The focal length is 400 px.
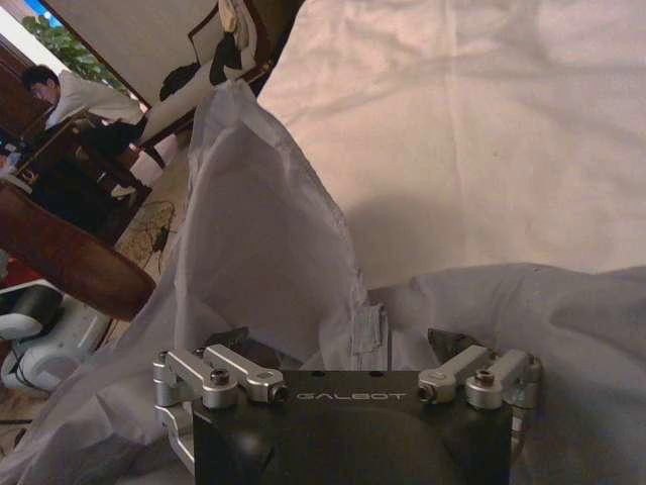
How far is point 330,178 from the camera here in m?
0.417

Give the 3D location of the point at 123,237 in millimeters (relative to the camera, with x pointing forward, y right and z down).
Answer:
(3077, -1520, -58)

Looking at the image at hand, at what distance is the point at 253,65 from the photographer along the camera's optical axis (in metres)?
2.752

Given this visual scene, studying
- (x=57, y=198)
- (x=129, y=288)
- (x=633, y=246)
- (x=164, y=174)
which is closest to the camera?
(x=633, y=246)

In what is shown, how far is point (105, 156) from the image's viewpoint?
3.320m

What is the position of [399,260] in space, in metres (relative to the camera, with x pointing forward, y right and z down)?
(0.304, 0.063, 0.011)

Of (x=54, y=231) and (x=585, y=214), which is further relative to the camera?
(x=54, y=231)

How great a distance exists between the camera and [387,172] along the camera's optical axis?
14.53 inches

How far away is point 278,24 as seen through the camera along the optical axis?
2745mm

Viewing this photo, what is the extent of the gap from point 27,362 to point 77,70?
424.1 cm

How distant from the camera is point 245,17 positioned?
8.351ft

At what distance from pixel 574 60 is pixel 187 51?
12.848 feet

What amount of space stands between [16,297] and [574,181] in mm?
2337

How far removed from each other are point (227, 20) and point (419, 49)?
2.589m

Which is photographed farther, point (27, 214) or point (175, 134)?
point (175, 134)

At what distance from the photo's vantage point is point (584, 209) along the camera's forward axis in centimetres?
24.5

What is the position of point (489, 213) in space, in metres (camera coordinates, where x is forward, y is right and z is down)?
(0.283, 0.123, -0.023)

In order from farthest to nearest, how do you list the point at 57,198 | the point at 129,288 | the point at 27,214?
the point at 57,198, the point at 129,288, the point at 27,214

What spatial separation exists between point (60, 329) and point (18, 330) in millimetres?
173

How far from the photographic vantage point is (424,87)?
0.404m

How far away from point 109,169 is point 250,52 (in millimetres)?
1592

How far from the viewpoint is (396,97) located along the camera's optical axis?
424mm

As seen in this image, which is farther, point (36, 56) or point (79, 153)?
point (36, 56)
